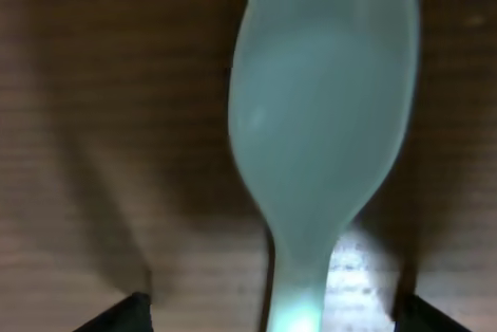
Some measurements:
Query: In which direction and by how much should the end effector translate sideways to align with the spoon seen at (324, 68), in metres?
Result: 0.011 metres right
